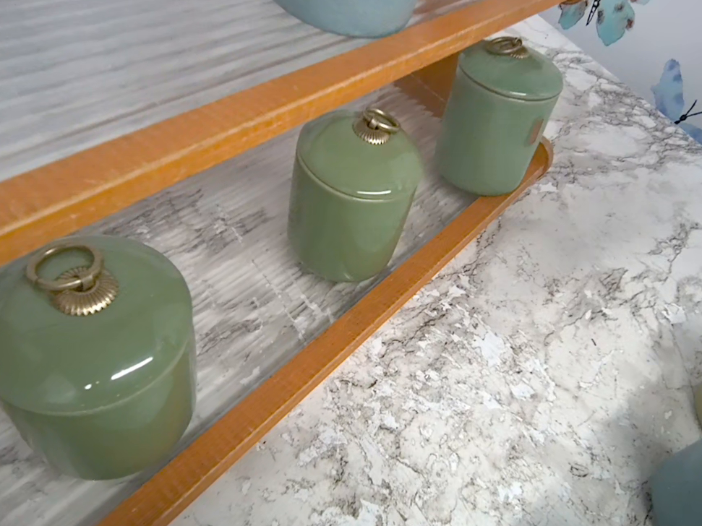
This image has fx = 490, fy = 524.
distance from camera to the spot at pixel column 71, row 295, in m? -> Around 0.171 m.
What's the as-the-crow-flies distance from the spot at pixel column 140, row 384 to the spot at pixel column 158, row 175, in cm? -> ~7.3 cm
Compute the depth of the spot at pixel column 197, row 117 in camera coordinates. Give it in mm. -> Around 166 mm.
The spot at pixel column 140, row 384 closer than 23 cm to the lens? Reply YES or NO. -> YES
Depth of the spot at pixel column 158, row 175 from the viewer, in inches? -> It's roughly 5.8 in from the lens.
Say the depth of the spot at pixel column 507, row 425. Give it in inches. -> Maybe 11.7 in.
